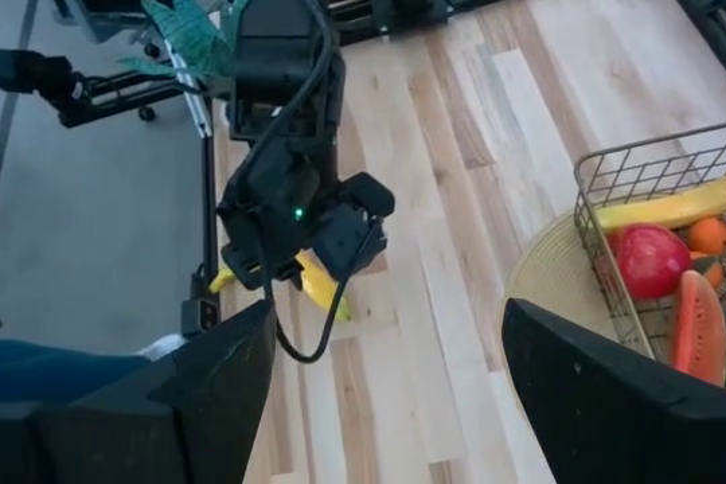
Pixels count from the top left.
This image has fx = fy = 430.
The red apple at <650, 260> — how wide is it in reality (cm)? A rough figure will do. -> approx. 7 centimetres
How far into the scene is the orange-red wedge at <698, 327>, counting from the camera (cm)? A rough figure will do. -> approx. 40 centimetres
